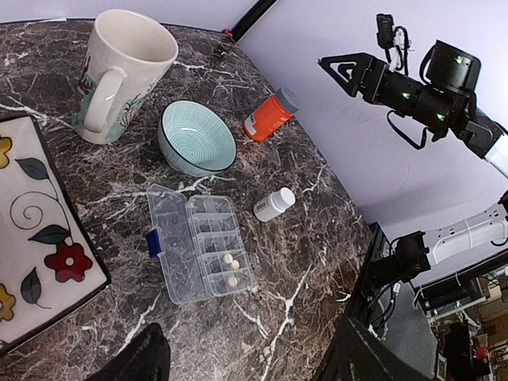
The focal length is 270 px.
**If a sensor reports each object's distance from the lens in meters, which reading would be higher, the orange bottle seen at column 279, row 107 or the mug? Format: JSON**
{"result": "the orange bottle"}

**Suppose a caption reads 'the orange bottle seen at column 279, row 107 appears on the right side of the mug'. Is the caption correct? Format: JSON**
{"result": "yes"}

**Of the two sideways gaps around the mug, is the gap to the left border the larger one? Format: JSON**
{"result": "no"}

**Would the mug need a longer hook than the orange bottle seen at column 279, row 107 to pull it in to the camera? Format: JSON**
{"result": "no"}

